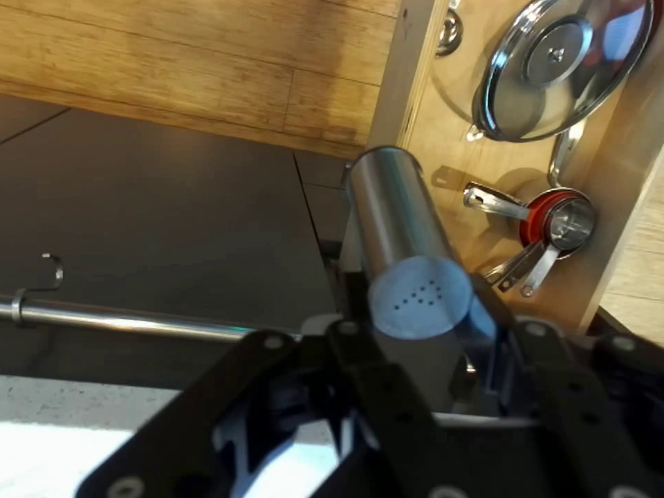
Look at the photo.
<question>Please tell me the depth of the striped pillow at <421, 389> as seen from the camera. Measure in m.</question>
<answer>I don't see the striped pillow anywhere in the frame.</answer>
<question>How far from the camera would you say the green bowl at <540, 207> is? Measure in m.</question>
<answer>There isn't a green bowl in this view.</answer>
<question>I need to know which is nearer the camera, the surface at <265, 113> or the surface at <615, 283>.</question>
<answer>The surface at <265, 113> is the nearer one.</answer>
